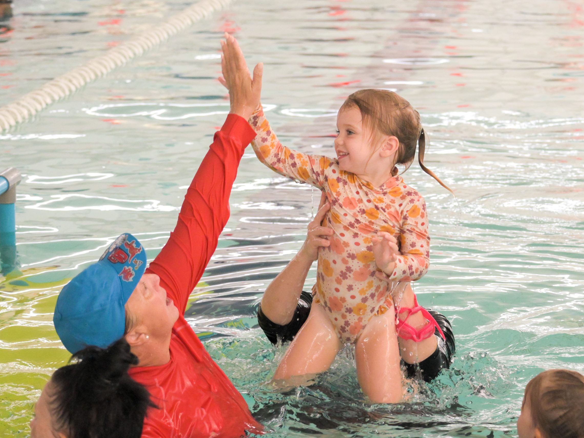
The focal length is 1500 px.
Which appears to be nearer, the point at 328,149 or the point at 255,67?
the point at 255,67

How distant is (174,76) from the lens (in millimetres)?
16308

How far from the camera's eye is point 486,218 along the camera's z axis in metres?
9.52

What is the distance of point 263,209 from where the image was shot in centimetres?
1007

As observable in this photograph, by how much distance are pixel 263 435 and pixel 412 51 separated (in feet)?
46.3

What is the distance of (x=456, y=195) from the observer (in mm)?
10308

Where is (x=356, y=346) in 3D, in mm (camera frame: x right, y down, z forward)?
(230, 453, 5341)

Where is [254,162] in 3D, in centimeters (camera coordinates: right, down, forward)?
(-30, -46, 1198)

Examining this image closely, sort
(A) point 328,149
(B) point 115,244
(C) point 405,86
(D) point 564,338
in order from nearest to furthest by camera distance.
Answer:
(B) point 115,244, (D) point 564,338, (A) point 328,149, (C) point 405,86

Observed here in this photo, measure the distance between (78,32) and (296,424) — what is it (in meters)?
15.7

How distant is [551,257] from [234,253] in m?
1.81

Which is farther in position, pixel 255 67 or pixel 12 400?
pixel 12 400

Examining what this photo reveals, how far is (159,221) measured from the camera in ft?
31.3

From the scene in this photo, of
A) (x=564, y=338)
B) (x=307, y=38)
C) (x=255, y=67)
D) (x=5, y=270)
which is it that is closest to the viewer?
(x=255, y=67)

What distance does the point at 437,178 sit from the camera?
5213 mm

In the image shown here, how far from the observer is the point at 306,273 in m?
5.43

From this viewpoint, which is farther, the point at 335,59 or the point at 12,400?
the point at 335,59

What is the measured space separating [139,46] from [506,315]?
11944 millimetres

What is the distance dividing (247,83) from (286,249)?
4.15 m

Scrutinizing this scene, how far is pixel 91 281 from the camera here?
3.61 meters

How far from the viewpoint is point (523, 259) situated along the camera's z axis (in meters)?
8.41

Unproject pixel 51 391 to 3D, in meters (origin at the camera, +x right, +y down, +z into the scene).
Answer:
(-0.53, 0.38, 3.31)

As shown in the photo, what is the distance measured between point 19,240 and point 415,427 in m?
4.49
